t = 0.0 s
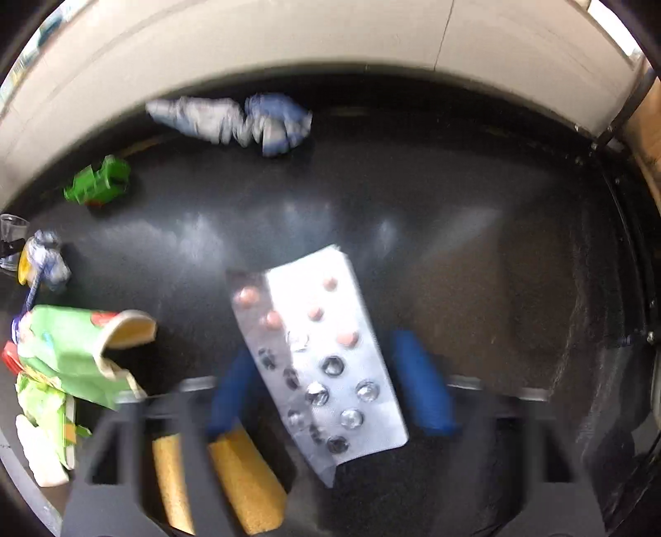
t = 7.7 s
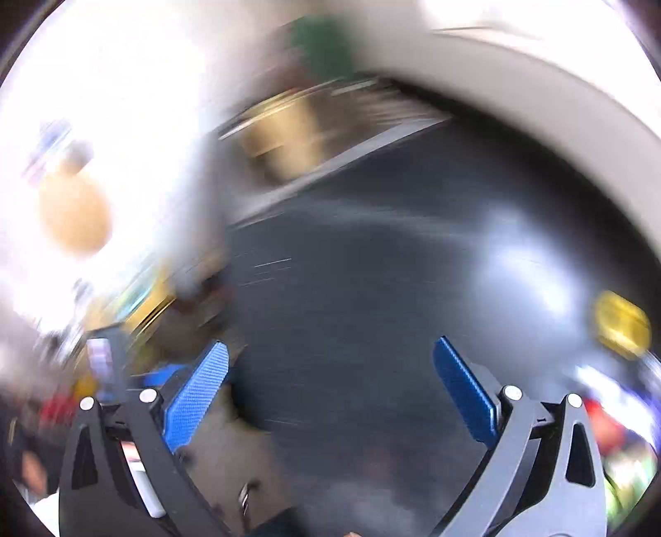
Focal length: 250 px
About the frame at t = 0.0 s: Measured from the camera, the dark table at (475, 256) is ten centimetres away.
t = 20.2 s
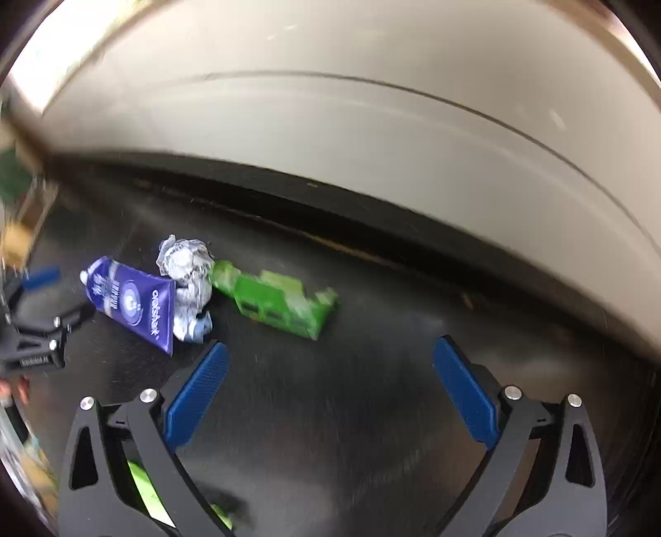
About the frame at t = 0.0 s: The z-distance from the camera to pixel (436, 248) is ten centimetres.
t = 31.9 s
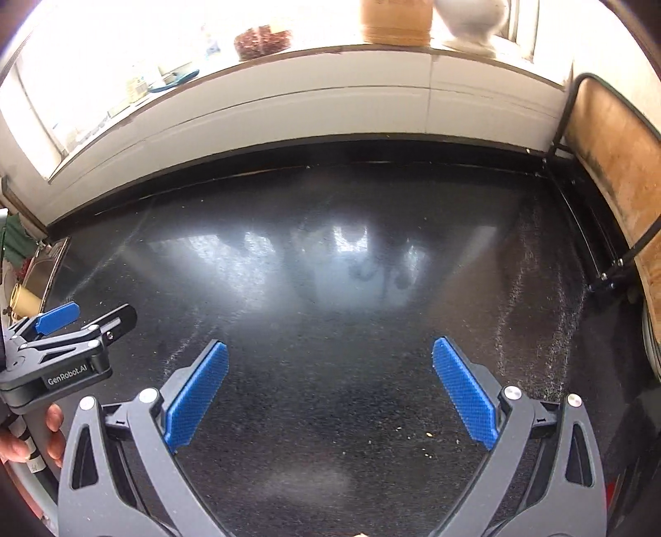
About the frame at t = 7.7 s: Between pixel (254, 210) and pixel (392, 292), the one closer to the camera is pixel (392, 292).
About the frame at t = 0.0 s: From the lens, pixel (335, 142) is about twelve centimetres away.
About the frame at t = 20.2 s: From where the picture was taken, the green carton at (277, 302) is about fourteen centimetres away.
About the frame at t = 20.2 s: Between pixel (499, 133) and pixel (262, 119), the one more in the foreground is pixel (499, 133).
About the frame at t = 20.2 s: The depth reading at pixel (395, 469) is twelve centimetres.
